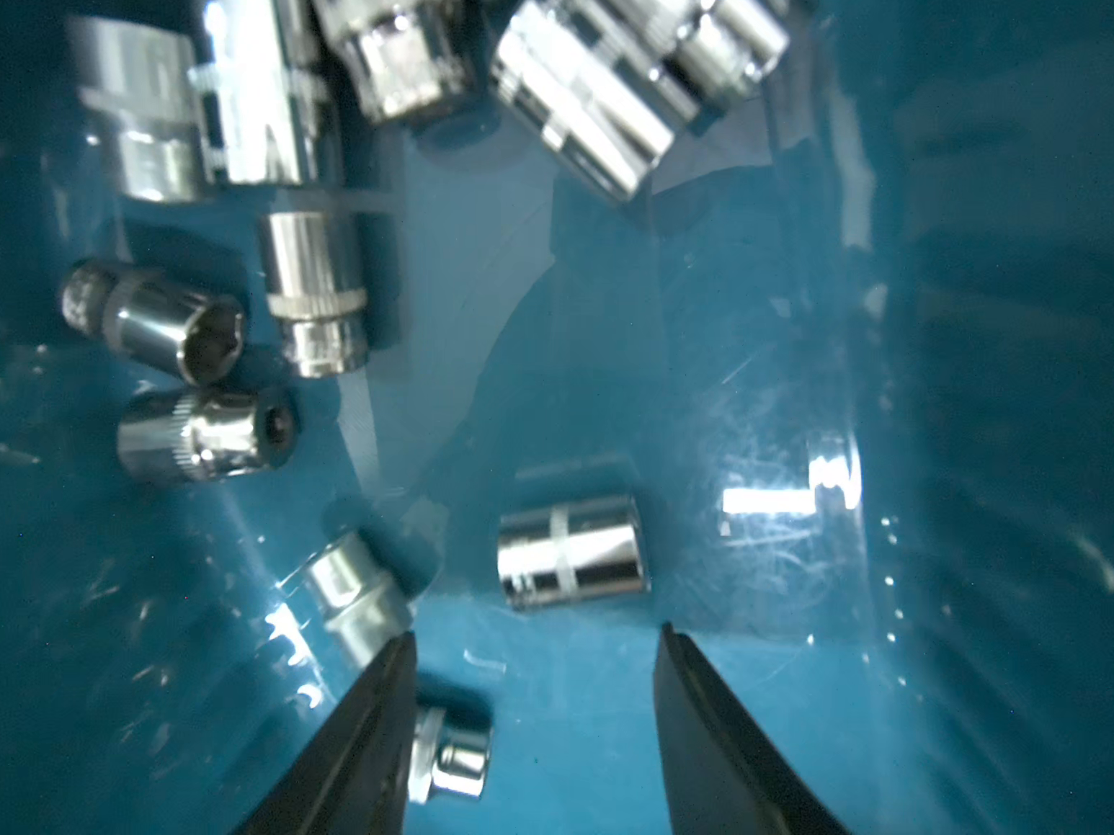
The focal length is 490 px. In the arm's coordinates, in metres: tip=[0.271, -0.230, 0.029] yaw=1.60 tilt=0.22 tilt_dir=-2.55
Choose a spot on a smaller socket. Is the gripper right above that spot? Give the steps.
Smaller socket: at (455, 756)
Going straight down, the gripper lands at: (545, 609)
Gap right in the picture: about -0.021 m
Gap up in the picture: about -0.038 m
Picture right, in the arm's axes = (cos(yaw), sin(yaw)) = (cos(1.60), sin(1.60)) = (-0.029, 1.000)
Picture up, in the arm's axes = (-sin(yaw), cos(yaw)) = (-1.000, -0.029)
Move = gap right * picture right + gap up * picture up = -0.021 * (-0.029, 1.000) + (-0.038) * (-1.000, -0.029) = (0.039, -0.020) m
Target = tip + move = (0.271, -0.230) + (0.039, -0.020) = (0.310, -0.250) m
Length of the move = sqrt(0.039^2 + (-0.020)^2) = 0.044 m
Lined up (within 0.02 m)? 0.044 >= 0.02, so no
